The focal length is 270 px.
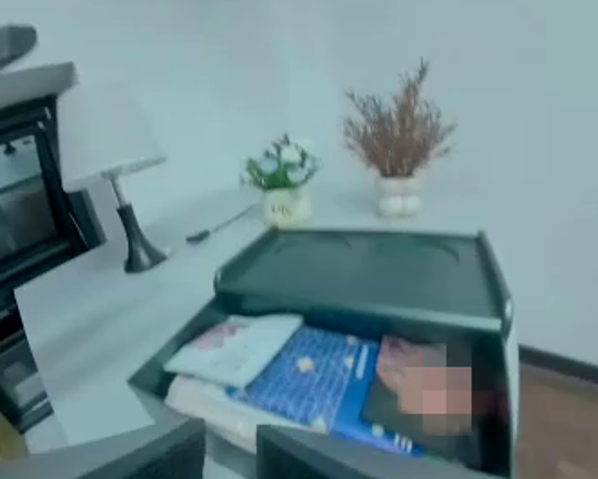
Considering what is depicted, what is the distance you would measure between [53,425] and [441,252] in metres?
1.410

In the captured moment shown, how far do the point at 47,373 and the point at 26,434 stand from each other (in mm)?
1088

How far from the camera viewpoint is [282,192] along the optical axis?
0.604m

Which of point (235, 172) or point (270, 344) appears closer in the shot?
point (270, 344)

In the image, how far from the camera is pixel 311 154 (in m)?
0.590

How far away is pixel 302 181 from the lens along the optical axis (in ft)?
1.912

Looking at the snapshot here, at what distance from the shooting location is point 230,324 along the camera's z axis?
0.748 feet

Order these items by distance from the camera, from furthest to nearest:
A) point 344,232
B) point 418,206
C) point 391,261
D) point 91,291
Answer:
point 418,206, point 91,291, point 344,232, point 391,261

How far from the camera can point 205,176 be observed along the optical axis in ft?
3.623

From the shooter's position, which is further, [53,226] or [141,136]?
[53,226]

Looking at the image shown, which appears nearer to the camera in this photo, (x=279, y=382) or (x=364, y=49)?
(x=279, y=382)

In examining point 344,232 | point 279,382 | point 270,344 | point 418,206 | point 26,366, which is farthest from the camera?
point 26,366

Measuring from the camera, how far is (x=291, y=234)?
1.104ft

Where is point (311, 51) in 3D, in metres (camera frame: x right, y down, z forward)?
(0.080, -0.752, 1.034)

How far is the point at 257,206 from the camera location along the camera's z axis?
2.741 feet

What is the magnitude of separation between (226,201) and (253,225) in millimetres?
374

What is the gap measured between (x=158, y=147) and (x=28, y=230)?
1445 mm

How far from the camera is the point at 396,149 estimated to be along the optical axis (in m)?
0.523

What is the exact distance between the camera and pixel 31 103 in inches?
26.55

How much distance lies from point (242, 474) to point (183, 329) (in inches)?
4.96

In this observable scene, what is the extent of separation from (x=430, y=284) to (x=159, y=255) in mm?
491

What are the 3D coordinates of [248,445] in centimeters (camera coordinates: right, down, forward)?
(-2.5, 12.1, 13.0)

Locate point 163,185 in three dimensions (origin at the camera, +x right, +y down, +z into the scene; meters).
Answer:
(-0.496, -0.219, 0.939)
